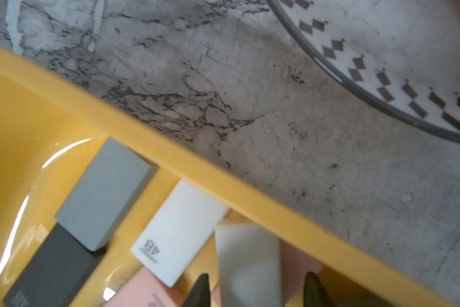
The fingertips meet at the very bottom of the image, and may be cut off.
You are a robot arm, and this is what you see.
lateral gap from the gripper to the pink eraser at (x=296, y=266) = 1.5 centimeters right
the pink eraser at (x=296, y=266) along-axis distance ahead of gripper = 1.0 centimeters
